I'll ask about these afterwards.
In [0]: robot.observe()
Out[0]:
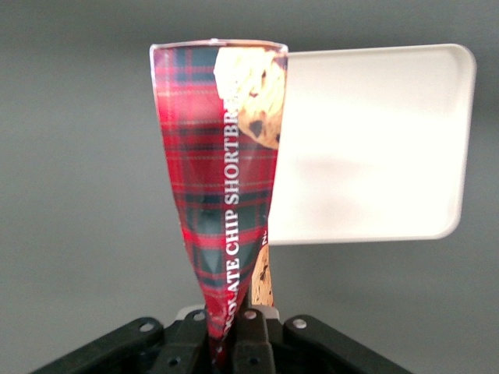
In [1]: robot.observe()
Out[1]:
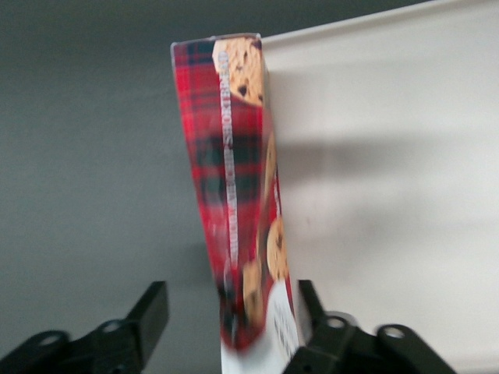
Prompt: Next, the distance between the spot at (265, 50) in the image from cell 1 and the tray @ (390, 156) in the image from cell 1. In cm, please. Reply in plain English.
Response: Going straight from the spot at (265, 50) in the image from cell 1 to the tray @ (390, 156) in the image from cell 1 covers 10.9 centimetres.

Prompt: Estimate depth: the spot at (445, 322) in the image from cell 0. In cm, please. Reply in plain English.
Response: The camera depth at the spot at (445, 322) in the image from cell 0 is 43.8 centimetres.

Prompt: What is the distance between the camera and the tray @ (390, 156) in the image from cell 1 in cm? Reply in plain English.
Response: The distance from the camera to the tray @ (390, 156) in the image from cell 1 is 20.2 centimetres.

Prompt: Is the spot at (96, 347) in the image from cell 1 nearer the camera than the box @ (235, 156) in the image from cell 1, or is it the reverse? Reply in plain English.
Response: In the depth comparison of the spot at (96, 347) in the image from cell 1 and the box @ (235, 156) in the image from cell 1, the closer one is the spot at (96, 347) in the image from cell 1.

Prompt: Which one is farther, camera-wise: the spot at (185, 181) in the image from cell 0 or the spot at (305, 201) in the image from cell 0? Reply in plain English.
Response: Of the spot at (185, 181) in the image from cell 0 and the spot at (305, 201) in the image from cell 0, the more remote from the camera is the spot at (305, 201) in the image from cell 0.

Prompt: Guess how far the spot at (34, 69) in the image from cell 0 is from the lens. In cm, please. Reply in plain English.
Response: The distance from the camera to the spot at (34, 69) in the image from cell 0 is 37.3 centimetres.

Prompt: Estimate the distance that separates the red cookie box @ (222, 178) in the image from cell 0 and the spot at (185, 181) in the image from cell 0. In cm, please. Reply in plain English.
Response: The real-world distance between the red cookie box @ (222, 178) in the image from cell 0 and the spot at (185, 181) in the image from cell 0 is approximately 1.2 centimetres.

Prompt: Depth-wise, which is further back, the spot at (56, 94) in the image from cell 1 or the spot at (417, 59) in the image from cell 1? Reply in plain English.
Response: Of the spot at (56, 94) in the image from cell 1 and the spot at (417, 59) in the image from cell 1, the more distant from the viewpoint is the spot at (56, 94) in the image from cell 1.

